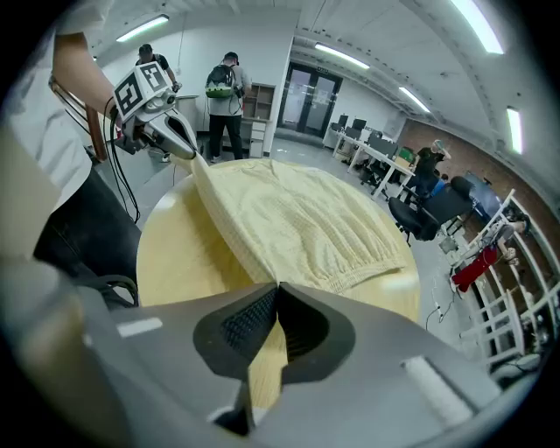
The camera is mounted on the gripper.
**Distance of point (373, 130) from the lens in m? Format: JSON**
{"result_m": 2.33}

**When you look at this photo, can you tell me which of the two, point (220, 253) or point (312, 156), is positioned farther away from the camera that took it? Format: JSON**
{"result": "point (312, 156)"}

**Is point (330, 192) in excess of 0.7 m from the lens? Format: JSON**
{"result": false}

**depth from camera for point (310, 98)
(in m) Format: JSON**
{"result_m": 3.70}

**How much distance separates the camera from point (227, 157) in m? Format: JSON**
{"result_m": 2.20}

